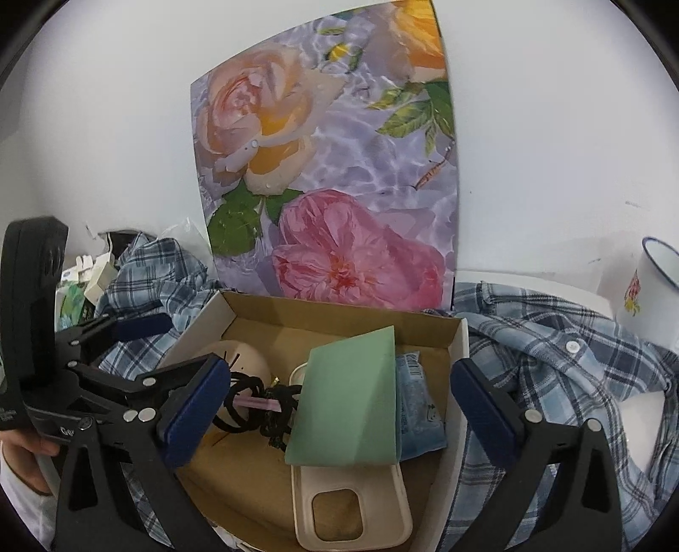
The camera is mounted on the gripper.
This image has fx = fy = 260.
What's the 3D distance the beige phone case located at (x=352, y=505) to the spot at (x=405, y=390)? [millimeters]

85

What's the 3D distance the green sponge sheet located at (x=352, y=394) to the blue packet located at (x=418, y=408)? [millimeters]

43

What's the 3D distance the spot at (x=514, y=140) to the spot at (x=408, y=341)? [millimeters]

216

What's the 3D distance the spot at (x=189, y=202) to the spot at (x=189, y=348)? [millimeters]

267

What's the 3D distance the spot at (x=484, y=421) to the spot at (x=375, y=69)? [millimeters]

235

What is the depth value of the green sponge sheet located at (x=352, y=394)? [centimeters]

14.9

